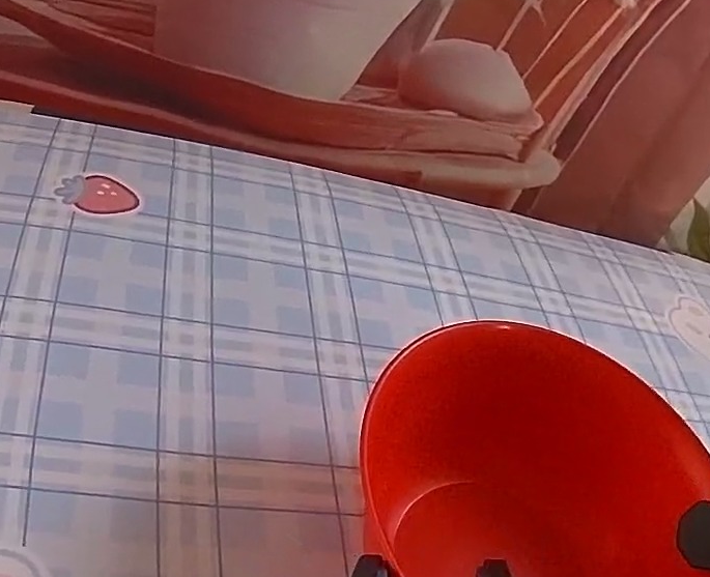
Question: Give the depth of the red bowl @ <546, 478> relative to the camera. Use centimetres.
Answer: 21.9

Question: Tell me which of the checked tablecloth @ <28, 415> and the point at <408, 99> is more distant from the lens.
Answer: point at <408, 99>

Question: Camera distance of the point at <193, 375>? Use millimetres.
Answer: 232

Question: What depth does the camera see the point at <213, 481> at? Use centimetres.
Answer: 20.8

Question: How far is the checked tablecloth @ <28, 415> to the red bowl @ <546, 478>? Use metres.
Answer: 0.151

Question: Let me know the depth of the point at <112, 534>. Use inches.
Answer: 7.3

